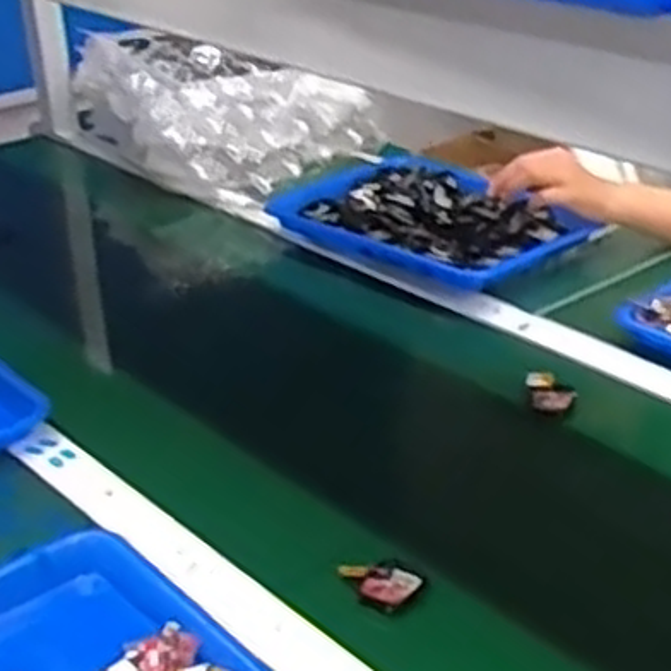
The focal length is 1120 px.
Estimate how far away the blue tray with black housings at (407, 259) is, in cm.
129.0
